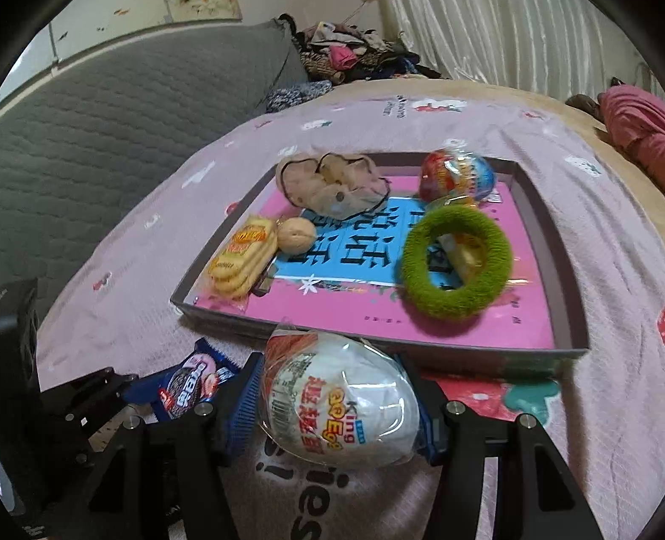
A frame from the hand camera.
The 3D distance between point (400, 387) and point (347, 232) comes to 18cm.
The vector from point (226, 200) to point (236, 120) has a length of 73cm.
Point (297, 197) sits 24cm from the camera.
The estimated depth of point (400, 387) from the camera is 8cm.
